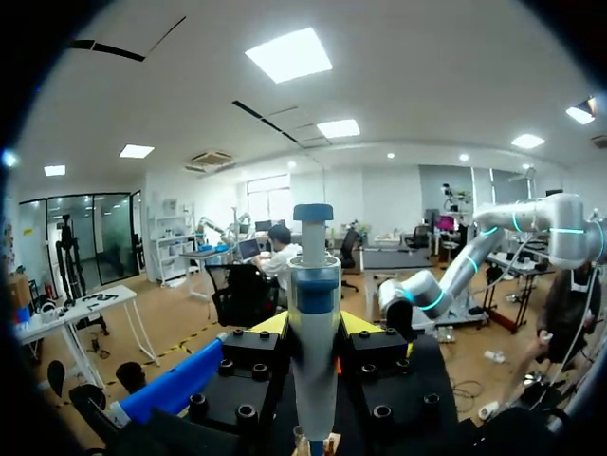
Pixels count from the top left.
Prompt: distance camera point 189,185
In feet, please. Digits only.
Response: 14.6

Prompt: Compare the pipette at pixel 314,332 with point 318,195: which one is closer to the camera?
Response: pipette at pixel 314,332

Prompt: distance camera point 217,136
In feet, please. Digits only.
Response: 8.8

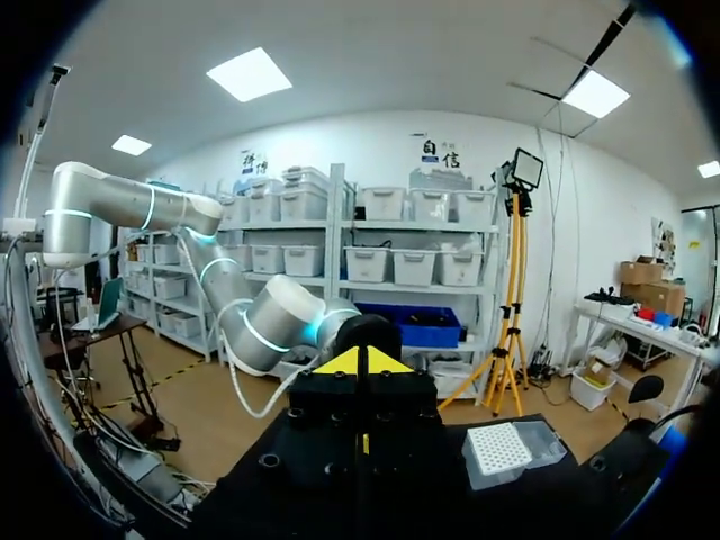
Prompt: distance camera point 396,244
In feet, please. Digits only.
Response: 6.5

Prompt: distance camera point 379,180
In feet, please. Digits only.
Response: 6.9

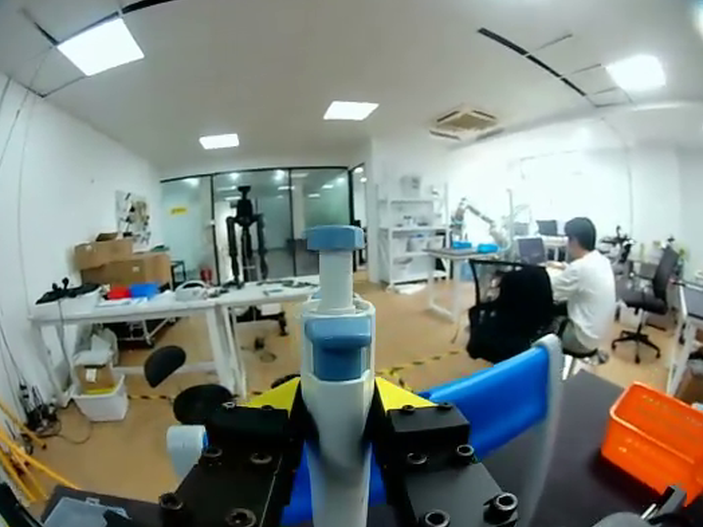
Prompt: distance camera point 393,107
In feet, please. Digits only.
Response: 10.9

Prompt: distance camera point 274,275
In feet, please. Digits only.
Response: 18.6

